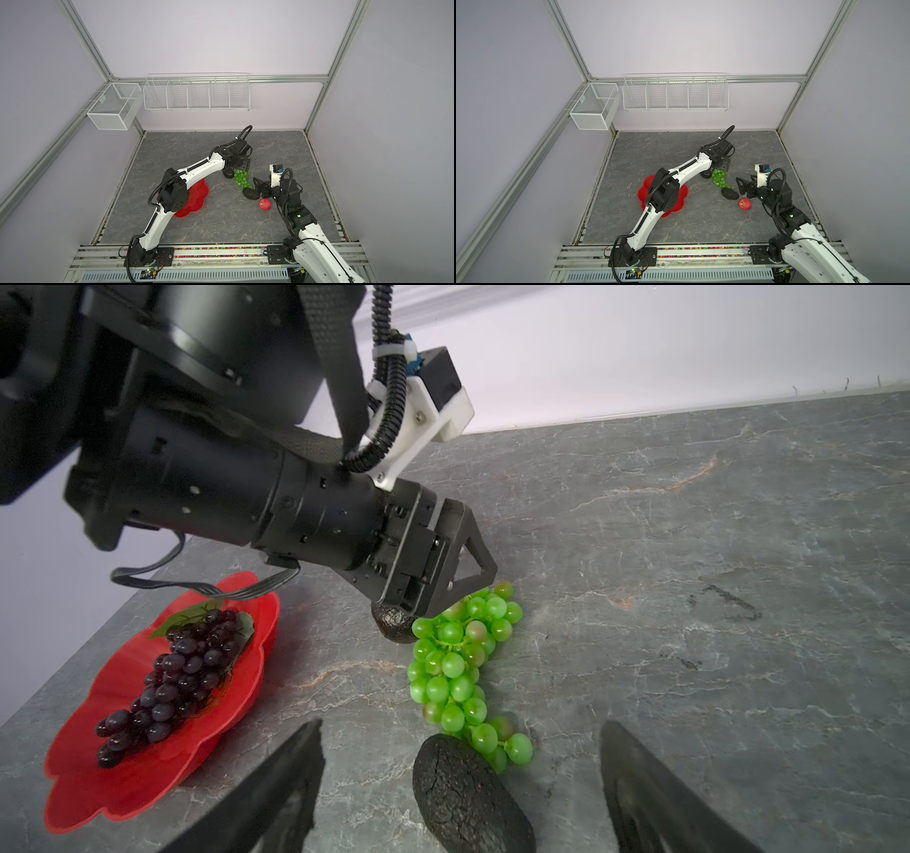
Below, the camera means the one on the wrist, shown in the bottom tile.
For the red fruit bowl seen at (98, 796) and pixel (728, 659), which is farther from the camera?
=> The red fruit bowl seen at (98, 796)
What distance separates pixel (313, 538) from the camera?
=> Roughly 158 millimetres
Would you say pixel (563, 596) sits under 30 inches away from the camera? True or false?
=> True
